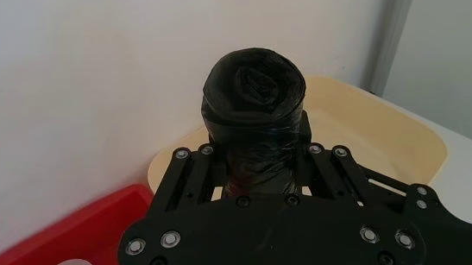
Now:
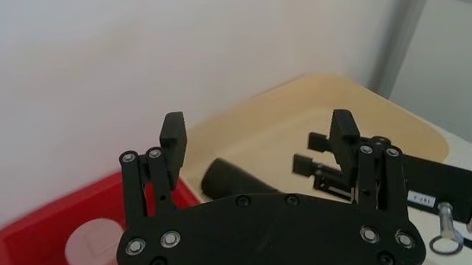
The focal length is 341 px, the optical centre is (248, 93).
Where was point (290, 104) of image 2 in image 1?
hidden
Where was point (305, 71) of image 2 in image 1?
hidden
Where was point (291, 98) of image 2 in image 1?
hidden
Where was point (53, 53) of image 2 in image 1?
[1, 84]
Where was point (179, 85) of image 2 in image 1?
[155, 102]
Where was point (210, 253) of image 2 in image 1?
on the gripper
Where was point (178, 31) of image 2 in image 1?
[147, 46]
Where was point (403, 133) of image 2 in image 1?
[398, 134]
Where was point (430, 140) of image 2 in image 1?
[427, 141]
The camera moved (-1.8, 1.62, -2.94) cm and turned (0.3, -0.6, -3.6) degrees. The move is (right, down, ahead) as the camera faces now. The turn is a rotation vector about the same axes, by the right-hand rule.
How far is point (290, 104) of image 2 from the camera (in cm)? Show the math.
In image 1: hidden, so can't triangulate
Estimated depth ≈ 61.4 cm
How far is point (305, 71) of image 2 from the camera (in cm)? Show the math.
In image 1: hidden, so can't triangulate
Estimated depth ≈ 61.9 cm
